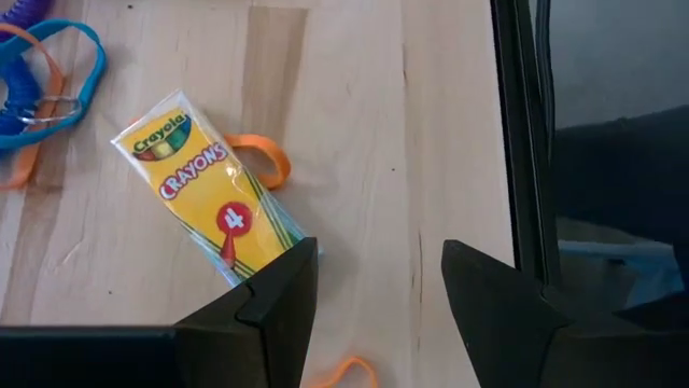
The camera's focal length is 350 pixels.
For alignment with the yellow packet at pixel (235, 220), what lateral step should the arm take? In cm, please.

5.7 centimetres to the left

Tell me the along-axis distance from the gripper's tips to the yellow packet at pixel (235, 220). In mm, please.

Around 38 millimetres

